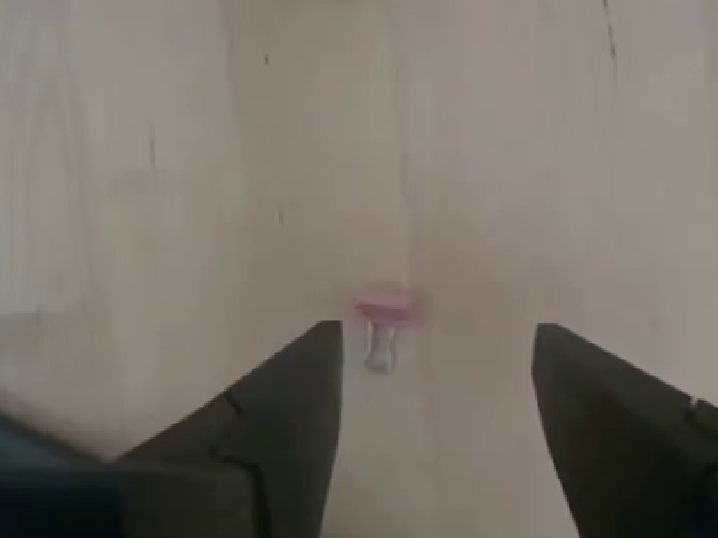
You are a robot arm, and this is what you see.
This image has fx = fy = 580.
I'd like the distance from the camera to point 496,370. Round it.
18 centimetres

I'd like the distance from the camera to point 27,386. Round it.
19 centimetres

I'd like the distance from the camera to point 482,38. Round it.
17 centimetres

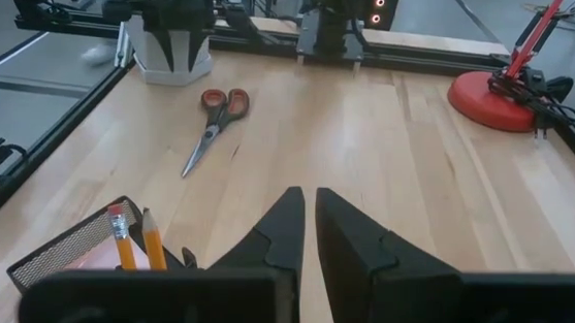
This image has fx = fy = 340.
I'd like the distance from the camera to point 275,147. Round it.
46 centimetres

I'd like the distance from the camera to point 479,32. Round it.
312 centimetres

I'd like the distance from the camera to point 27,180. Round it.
39 centimetres

